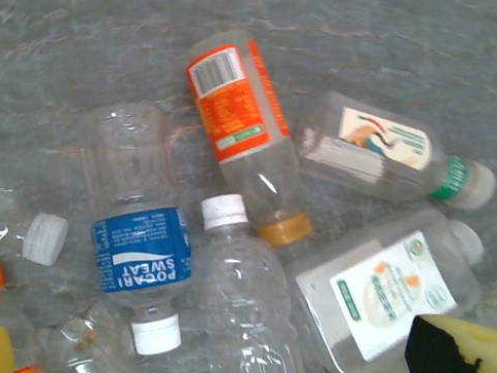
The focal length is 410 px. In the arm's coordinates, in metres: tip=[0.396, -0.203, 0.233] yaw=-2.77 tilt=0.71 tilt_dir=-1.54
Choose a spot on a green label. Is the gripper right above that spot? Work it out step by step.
Green label: at (450, 187)
Where the gripper would land: (138, 300)
Offset right in the image ≈ 0.247 m
Offset up in the image ≈ 0.080 m
Image right, in the arm's axes = (cos(yaw), sin(yaw)) = (cos(-2.77), sin(-2.77)) = (-0.932, -0.363)
Image up, in the arm's axes = (-sin(yaw), cos(yaw)) = (0.363, -0.932)
Move = offset right * image right + offset up * image up = 0.247 * (-0.932, -0.363) + 0.080 * (0.363, -0.932) = (-0.201, -0.164) m
Target = tip + move = (0.396, -0.203) + (-0.201, -0.164) = (0.195, -0.367) m
Length of the move = sqrt((-0.201)^2 + (-0.164)^2) = 0.259 m
Lined up (within 0.02 m)? 0.259 >= 0.02, so no
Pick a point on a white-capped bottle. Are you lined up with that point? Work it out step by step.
White-capped bottle: at (356, 145)
Where the gripper would land: (138, 300)
Offset right in the image ≈ 0.155 m
Offset up in the image ≈ 0.106 m
Image right, in the arm's axes = (cos(yaw), sin(yaw)) = (cos(-2.77), sin(-2.77)) = (-0.932, -0.363)
Image up, in the arm's axes = (-sin(yaw), cos(yaw)) = (0.363, -0.932)
Move = offset right * image right + offset up * image up = 0.155 * (-0.932, -0.363) + 0.106 * (0.363, -0.932) = (-0.106, -0.155) m
Target = tip + move = (0.396, -0.203) + (-0.106, -0.155) = (0.290, -0.358) m
Length of the move = sqrt((-0.106)^2 + (-0.155)^2) = 0.188 m
Lined up (within 0.02 m)? 0.188 >= 0.02, so no
